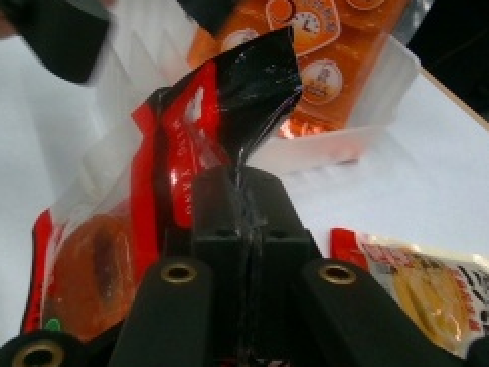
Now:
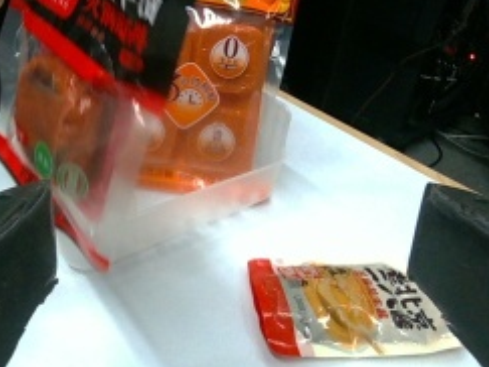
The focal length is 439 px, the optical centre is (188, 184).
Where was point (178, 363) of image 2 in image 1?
hidden
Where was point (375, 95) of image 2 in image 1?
[454, 52]
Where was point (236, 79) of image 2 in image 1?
[367, 13]
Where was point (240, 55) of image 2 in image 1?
out of view
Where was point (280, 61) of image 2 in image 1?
[424, 5]
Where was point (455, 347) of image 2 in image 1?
out of view
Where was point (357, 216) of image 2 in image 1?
[451, 201]
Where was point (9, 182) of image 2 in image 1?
hidden
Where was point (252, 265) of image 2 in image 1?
[335, 234]
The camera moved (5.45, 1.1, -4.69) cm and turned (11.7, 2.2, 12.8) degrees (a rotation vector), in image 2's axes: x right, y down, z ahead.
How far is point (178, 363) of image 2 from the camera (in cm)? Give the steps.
Match in image 1: hidden, so can't triangulate
Depth ≈ 29.0 cm
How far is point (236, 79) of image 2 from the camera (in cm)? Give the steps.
Match in image 1: (367, 13)
Lens distortion: small
Without the rotation = (367, 13) rotated by (-11.7, -2.2, -12.8) degrees = (308, 80)
Disparity in x = 308 − 236 = 72 px
Pixels from centre = 308 − 188 = 120 px
Depth = (focal length × move right − pixels from centre × move ahead) / disparity = (439 × 5.45 − 120 × (-4.69)) / 72 = (2392.55 − (-562.8)) / 72 = 2955.35 / 72 = 41.0 cm
